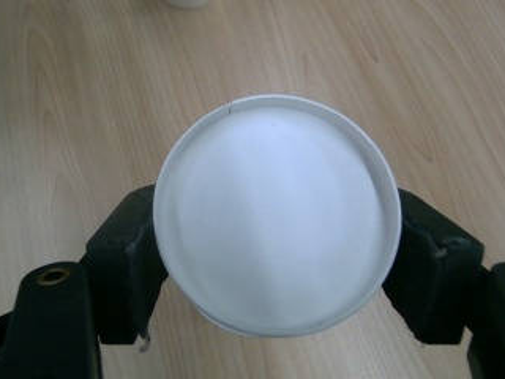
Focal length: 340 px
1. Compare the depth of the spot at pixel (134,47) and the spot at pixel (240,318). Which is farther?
the spot at pixel (134,47)
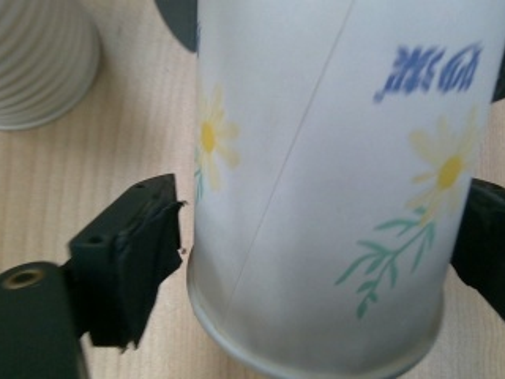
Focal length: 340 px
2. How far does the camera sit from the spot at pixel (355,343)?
0.063 m
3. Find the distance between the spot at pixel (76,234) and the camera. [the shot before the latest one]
0.254 m
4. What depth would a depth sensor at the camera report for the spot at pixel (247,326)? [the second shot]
0.067 m
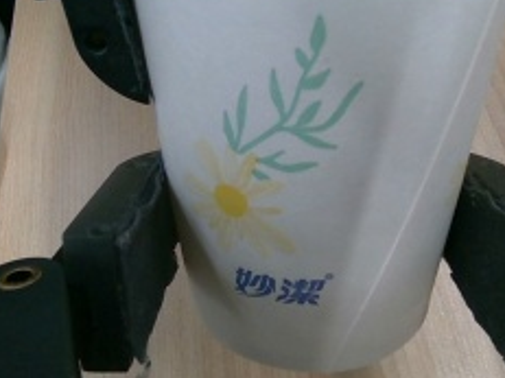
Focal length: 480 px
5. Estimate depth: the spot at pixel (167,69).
0.068 m
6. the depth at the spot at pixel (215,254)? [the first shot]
0.073 m
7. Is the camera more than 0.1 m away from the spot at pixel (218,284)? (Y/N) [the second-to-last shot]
N
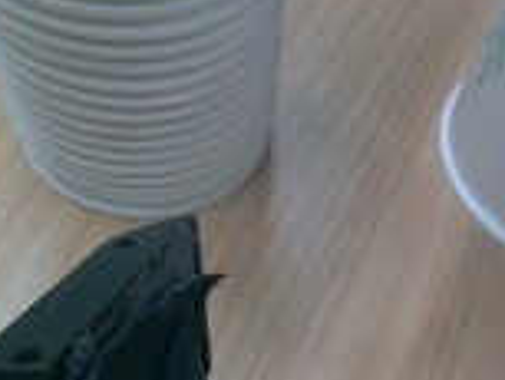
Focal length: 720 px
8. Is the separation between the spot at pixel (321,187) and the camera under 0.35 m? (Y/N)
Y
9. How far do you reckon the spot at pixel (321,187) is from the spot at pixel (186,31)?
0.078 m
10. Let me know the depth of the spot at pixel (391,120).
0.235 m
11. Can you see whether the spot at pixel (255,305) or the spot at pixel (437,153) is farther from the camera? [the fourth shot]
the spot at pixel (437,153)
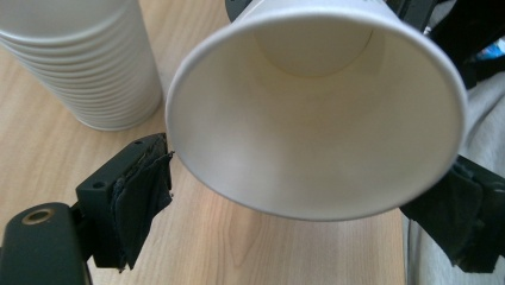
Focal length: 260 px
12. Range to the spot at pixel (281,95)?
0.108 m
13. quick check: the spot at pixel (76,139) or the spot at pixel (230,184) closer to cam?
the spot at pixel (230,184)
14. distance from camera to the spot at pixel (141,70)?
0.168 m
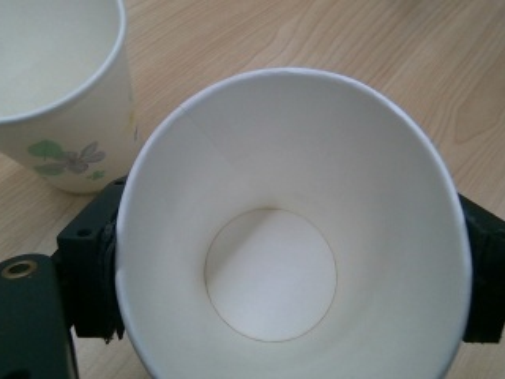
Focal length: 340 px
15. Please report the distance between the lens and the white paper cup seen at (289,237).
0.133 m
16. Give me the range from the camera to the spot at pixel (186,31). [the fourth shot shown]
0.157 m
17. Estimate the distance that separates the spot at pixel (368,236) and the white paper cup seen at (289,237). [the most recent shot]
0.039 m
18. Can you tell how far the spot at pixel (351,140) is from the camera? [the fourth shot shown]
0.230 m
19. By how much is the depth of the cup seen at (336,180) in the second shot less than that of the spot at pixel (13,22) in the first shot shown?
0.252 m
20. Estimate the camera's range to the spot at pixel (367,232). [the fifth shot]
0.201 m
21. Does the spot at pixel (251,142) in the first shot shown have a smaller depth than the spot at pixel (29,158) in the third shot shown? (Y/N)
Y
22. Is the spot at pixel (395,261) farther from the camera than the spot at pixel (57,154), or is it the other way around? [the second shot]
the spot at pixel (57,154)
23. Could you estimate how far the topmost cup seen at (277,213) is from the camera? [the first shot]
0.076 m
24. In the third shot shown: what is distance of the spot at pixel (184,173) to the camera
0.077 m
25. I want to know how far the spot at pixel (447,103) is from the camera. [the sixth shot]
0.216 m
